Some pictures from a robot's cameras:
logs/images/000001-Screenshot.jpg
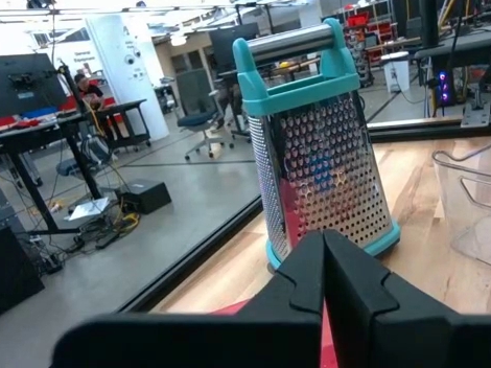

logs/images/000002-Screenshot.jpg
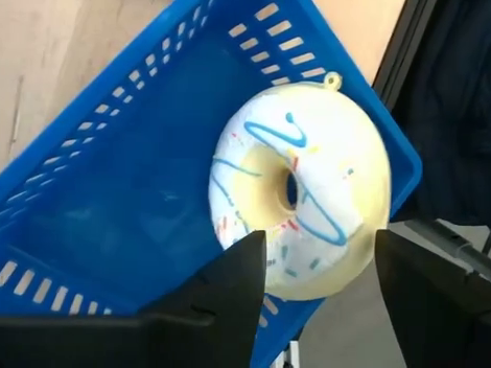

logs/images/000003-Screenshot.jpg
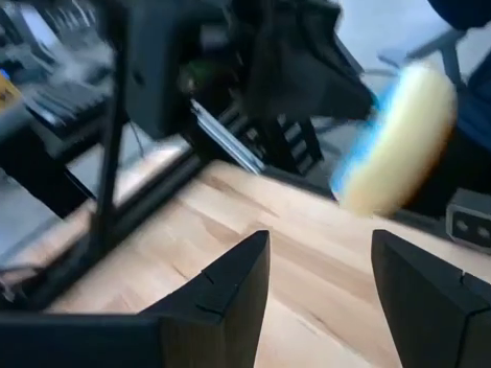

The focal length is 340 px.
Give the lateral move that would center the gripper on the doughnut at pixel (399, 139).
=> Right 3.5cm
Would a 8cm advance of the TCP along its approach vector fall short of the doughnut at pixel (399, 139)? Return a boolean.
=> False
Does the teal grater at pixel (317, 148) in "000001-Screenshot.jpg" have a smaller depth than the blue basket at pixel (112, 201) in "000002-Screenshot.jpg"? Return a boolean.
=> False
